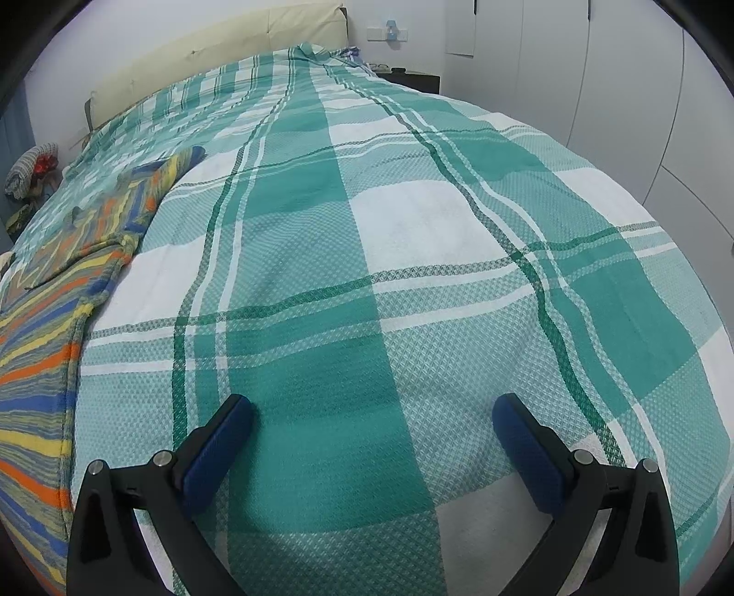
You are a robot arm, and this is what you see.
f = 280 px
In camera coordinates, the spot at pixel (x=610, y=252) has a depth of 11.1 cm.
The distance between the lens and the spot at pixel (x=469, y=502) is 6.7 cm.
Of the spot at pixel (x=524, y=175) and the spot at pixel (x=524, y=319), nearest the camera position is the spot at pixel (x=524, y=319).
